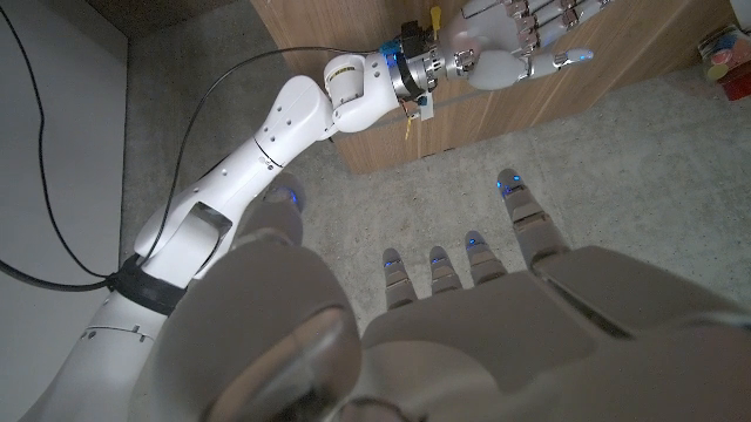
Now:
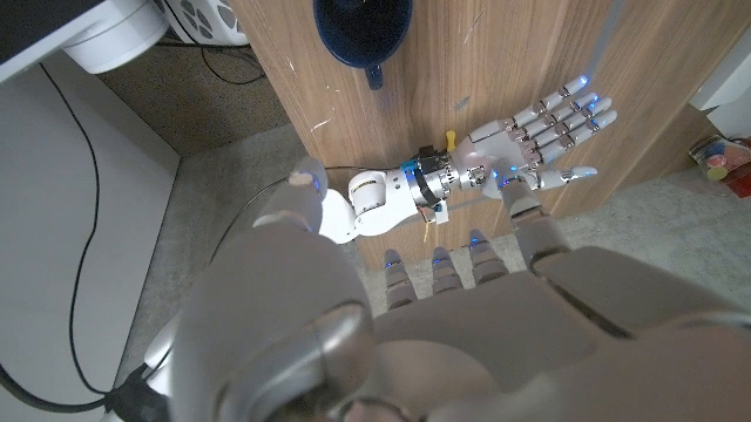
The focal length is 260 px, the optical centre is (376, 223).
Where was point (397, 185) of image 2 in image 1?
[376, 73]
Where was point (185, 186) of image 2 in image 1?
[142, 77]
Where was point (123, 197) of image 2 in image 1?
[71, 88]
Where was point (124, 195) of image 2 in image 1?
[71, 86]
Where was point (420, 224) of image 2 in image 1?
[402, 120]
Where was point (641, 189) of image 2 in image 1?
[636, 89]
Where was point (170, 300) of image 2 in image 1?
[154, 202]
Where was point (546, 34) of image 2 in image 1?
out of view
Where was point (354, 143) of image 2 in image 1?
[324, 19]
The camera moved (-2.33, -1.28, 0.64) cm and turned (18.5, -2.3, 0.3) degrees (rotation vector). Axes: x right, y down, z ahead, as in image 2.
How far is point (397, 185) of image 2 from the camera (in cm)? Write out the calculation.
In image 1: (376, 73)
Lens distortion: small, but non-square pixels can throw off triangulation
Depth by eye ≈ 40.0 cm
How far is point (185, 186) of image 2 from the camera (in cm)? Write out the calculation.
In image 1: (142, 77)
Lens distortion: small, but non-square pixels can throw off triangulation
Depth by eye ≈ 129.2 cm
